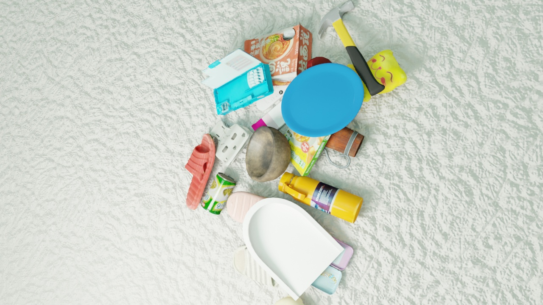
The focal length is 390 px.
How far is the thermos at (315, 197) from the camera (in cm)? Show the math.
Edges: (279, 179), (359, 210)
Actual span across the view ≈ 24.1 cm
Apparent span = √((359 − 279)² + (210 − 179)²) = 86 px
Depth = focal length × actual span / apparent span = 390 × 24.1 / 86 = 109.3 cm
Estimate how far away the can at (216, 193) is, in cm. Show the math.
Edges: (228, 176), (208, 211)
Actual span across the view ≈ 12.7 cm
Apparent span = √((228 − 208)² + (211 − 176)²) = 40 px
Depth = focal length × actual span / apparent span = 390 × 12.7 / 40 = 123.8 cm
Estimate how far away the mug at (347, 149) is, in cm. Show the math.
Edges: (355, 130), (334, 166)
Actual span across the view ≈ 11.5 cm
Apparent span = √((355 − 334)² + (166 − 130)²) = 42 px
Depth = focal length × actual span / apparent span = 390 × 11.5 / 42 = 106.8 cm
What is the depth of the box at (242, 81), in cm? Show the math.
Edges: (213, 92), (268, 65)
Actual span across the view ≈ 18.4 cm
Apparent span = √((268 − 213)² + (92 − 65)²) = 61 px
Depth = focal length × actual span / apparent span = 390 × 18.4 / 61 = 117.6 cm
